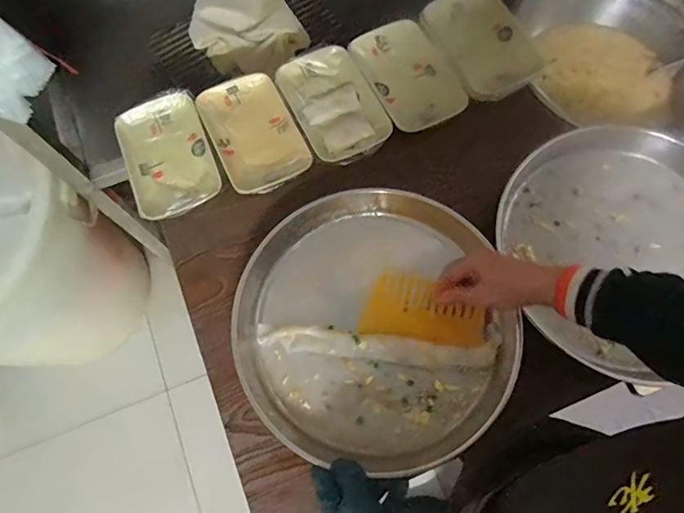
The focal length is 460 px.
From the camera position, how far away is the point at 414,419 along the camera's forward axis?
56.1 centimetres

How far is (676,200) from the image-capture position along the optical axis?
61.2cm

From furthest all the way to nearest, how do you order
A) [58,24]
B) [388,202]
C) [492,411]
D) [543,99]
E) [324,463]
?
[58,24]
[543,99]
[388,202]
[492,411]
[324,463]

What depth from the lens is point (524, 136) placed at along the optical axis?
2.208ft

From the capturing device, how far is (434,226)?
0.62m

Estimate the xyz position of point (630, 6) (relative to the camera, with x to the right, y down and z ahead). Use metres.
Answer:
(0.528, -0.458, 0.834)

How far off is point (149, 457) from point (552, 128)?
4.075ft

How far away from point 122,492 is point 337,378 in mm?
1001

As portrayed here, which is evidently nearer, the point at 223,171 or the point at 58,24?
the point at 223,171

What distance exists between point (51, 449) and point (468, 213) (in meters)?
1.32

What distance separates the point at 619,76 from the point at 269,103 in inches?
25.00

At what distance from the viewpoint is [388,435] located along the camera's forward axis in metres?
0.56

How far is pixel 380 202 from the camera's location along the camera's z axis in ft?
2.06

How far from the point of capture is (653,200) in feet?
2.04

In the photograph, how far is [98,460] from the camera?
1.23m

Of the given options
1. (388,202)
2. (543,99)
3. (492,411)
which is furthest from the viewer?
(543,99)

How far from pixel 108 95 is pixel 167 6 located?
26.2 cm

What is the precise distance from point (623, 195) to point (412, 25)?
0.40m

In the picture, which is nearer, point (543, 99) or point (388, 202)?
point (388, 202)

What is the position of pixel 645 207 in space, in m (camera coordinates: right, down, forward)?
(0.414, -0.068, 0.622)

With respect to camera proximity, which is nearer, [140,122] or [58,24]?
[140,122]

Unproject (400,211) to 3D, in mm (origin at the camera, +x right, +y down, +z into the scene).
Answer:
(81, -63, 630)

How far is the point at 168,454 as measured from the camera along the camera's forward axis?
123.3cm
